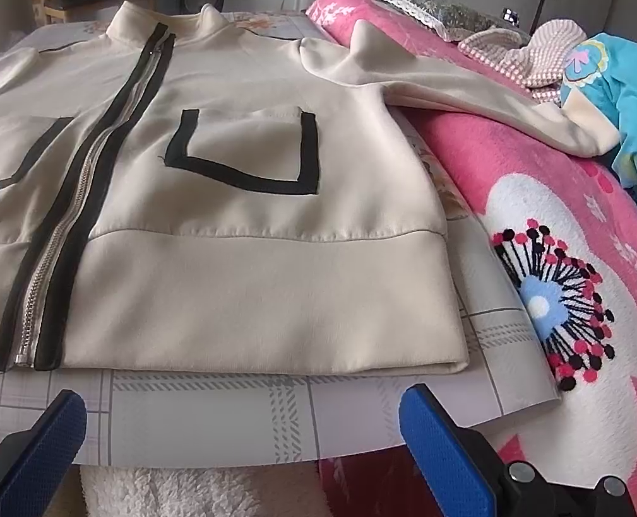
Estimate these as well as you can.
Prompt: What distance is point <57, 422> from the camera at?
Response: ~76 mm

Prompt: What distance is point <363, 58> from the camera at?
Response: ~416 mm

Prompt: What distance is point <238, 406> from the camera at?
Response: ~177 mm

Prompt: What distance is point <123, 216> from the camera at?
Response: ~223 mm

Prompt: What distance is point <410, 56> from the camera at?
Response: ~470 mm

Prompt: What distance is point <16, 47> from the camera at?
Response: ~471 mm

Prompt: Find the distance between point <393, 391> and the camera.
Response: ~198 mm

Prompt: How far apart, point to point, are point <363, 58> and point <238, 406>?
Response: ~402 mm

